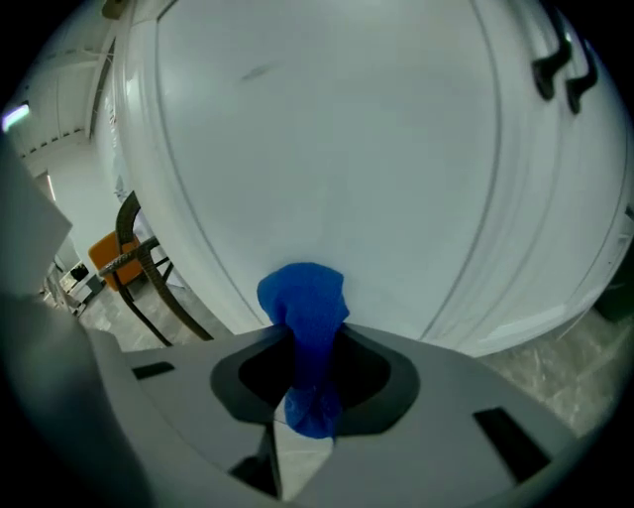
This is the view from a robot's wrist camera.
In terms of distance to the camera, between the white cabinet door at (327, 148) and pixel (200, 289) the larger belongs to pixel (200, 289).
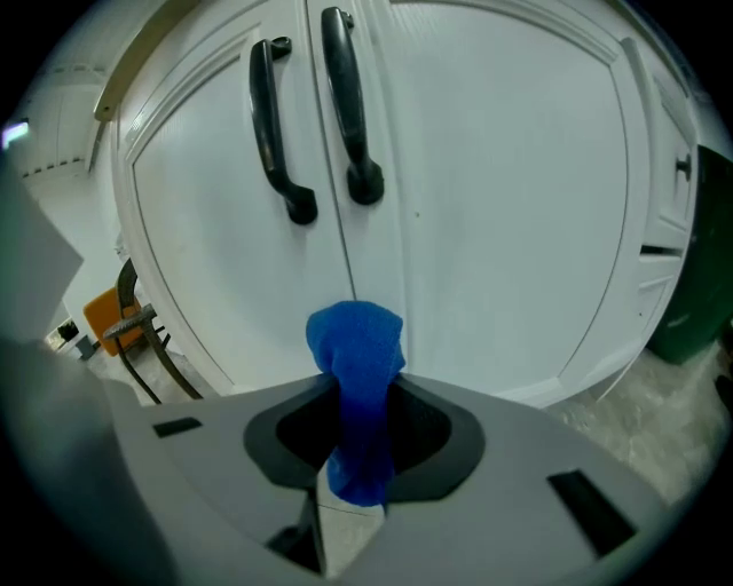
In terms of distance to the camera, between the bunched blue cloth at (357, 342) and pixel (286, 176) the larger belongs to the bunched blue cloth at (357, 342).
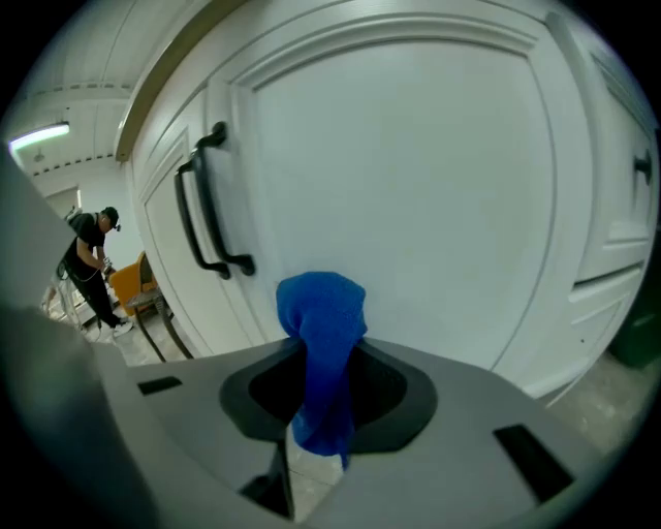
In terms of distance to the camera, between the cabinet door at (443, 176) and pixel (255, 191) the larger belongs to pixel (255, 191).
